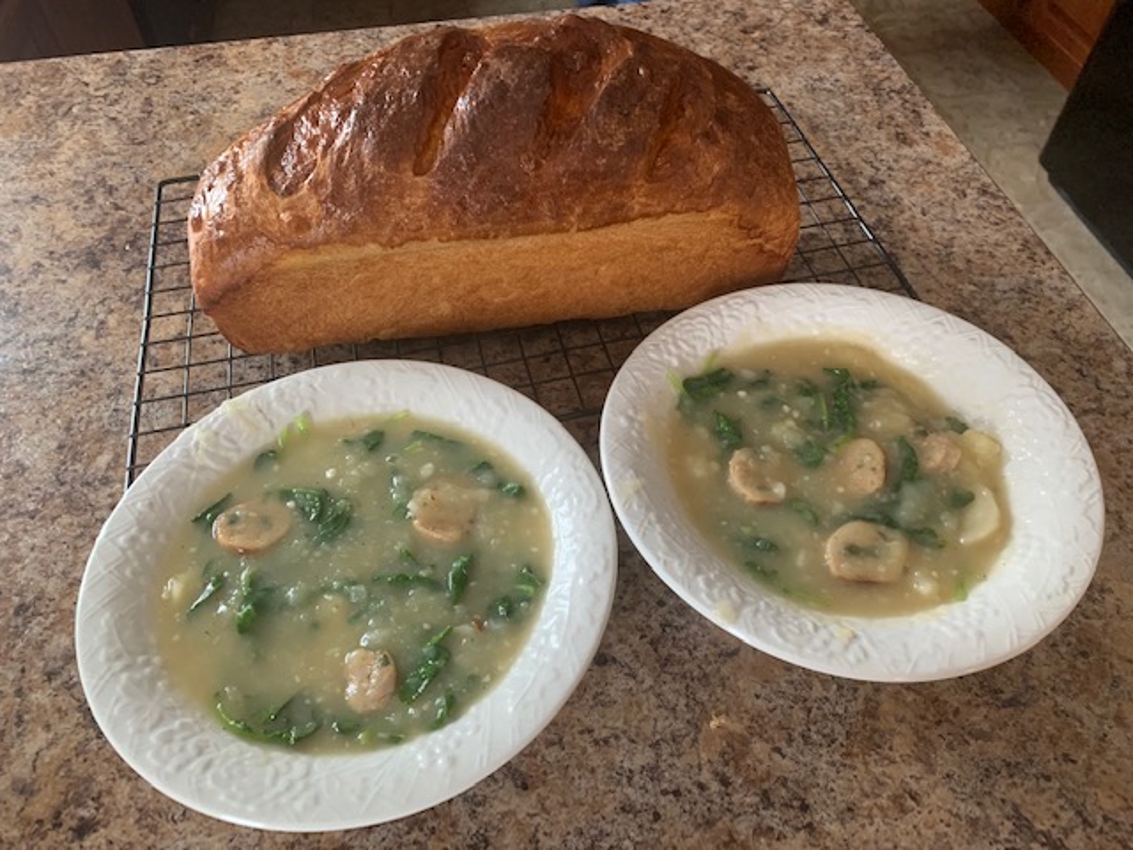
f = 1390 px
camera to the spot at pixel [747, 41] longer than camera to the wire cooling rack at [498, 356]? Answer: Yes.
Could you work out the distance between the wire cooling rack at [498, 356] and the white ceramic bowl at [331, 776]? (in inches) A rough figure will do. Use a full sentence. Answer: The distance from the wire cooling rack at [498, 356] to the white ceramic bowl at [331, 776] is 11 inches.
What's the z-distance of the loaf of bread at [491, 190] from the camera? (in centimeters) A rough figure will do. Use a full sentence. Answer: Along the camera's viewing axis, the loaf of bread at [491, 190] is 69 centimeters out.
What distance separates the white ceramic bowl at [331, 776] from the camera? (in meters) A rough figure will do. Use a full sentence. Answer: The estimated depth of the white ceramic bowl at [331, 776] from the camera is 0.55 meters.
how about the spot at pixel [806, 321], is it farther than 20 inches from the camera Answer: Yes.
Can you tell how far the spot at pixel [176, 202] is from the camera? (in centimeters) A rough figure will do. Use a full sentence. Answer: The spot at pixel [176, 202] has a depth from the camera of 84 centimeters.
